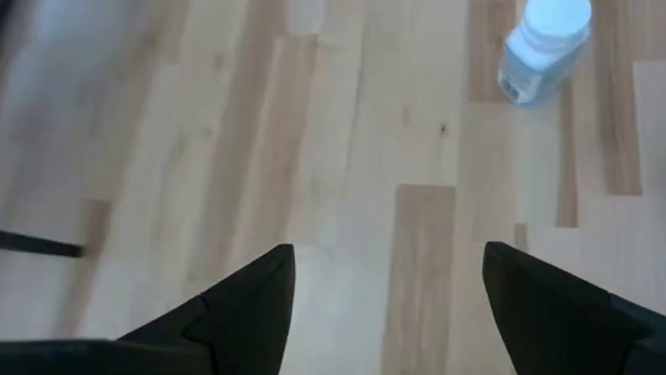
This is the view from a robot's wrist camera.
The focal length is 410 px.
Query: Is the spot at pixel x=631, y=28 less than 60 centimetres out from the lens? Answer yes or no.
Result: Yes
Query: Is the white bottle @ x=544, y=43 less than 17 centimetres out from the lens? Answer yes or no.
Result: No
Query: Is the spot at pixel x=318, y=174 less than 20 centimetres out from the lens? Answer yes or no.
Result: No
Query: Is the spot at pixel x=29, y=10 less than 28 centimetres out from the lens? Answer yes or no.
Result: No
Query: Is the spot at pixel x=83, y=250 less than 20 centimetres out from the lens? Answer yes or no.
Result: No
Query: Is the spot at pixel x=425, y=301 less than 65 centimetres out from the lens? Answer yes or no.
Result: Yes
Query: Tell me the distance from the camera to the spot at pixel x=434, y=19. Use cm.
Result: 36.2 centimetres
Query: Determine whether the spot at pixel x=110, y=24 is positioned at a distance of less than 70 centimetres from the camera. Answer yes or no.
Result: Yes
